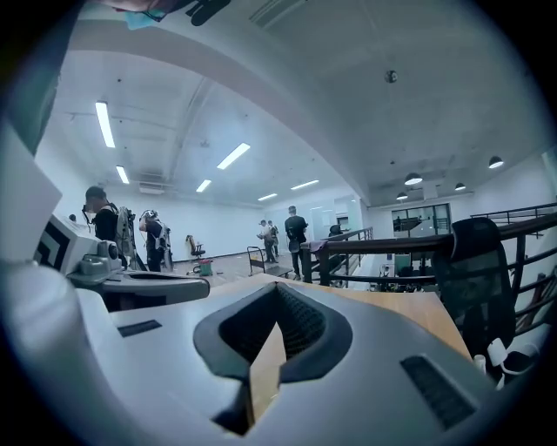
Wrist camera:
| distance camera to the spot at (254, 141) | 10.3 feet |
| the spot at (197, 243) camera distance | 16.7 feet |
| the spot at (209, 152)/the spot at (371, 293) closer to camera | the spot at (371, 293) |
